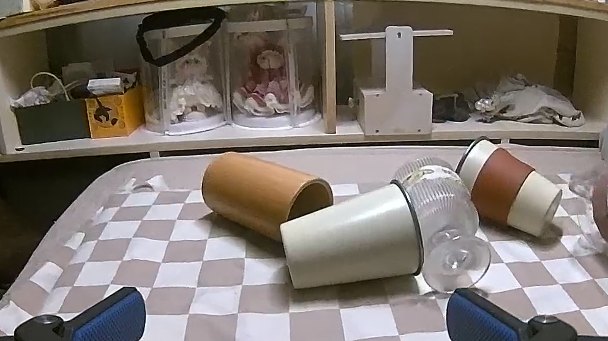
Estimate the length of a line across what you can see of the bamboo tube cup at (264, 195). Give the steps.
Physical size ≈ 6.8 cm
Edges: (250, 230), (277, 164)
Size in pixels = √((277 - 250)² + (230 - 164)²) = 71 px
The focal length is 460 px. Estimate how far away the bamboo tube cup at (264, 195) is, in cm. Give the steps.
Depth = focal length × physical size / size in pixels = 460 × 6.8 / 71 = 44.1 cm
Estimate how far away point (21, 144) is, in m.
0.882
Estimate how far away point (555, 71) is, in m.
1.040
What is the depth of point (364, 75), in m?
0.971
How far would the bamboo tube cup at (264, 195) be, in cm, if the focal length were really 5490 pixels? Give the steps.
Depth = focal length × physical size / size in pixels = 5490 × 6.8 / 71 = 525.8 cm
